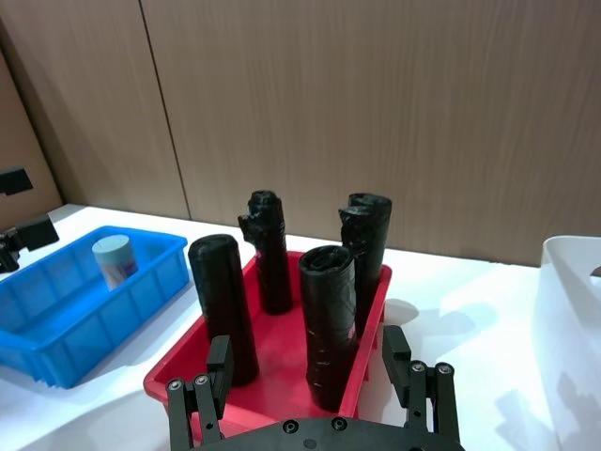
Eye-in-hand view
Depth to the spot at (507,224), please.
0.524 meters
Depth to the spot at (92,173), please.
0.827 meters
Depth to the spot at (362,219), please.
0.379 meters
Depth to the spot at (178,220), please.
0.782 meters
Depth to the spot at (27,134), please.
0.807 meters
